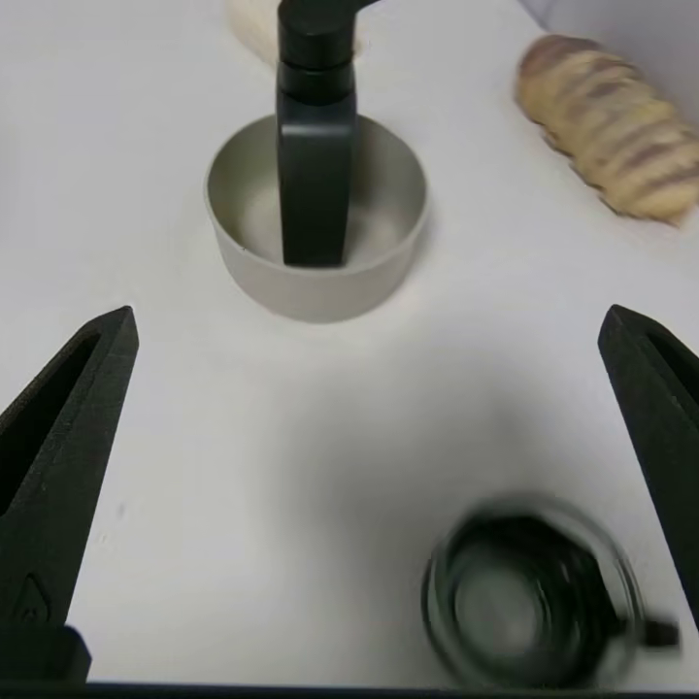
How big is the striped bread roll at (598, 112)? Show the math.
Actual size: about 15.5 cm
Endpoints: (534, 44), (691, 210)
Size in the image = sqrt((691 - 534)^2 + (210 - 44)^2) = 228 px
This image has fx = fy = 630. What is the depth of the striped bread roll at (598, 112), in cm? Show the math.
Distance = focal length * actual size / size in the image = 630 * 15.5 / 228 = 42.8 cm
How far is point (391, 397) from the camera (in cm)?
34.3
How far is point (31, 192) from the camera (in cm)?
40.0
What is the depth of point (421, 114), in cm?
47.2
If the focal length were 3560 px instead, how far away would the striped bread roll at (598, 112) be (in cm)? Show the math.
Distance = focal length * actual size / size in the image = 3560 * 15.5 / 228 = 242.0 cm
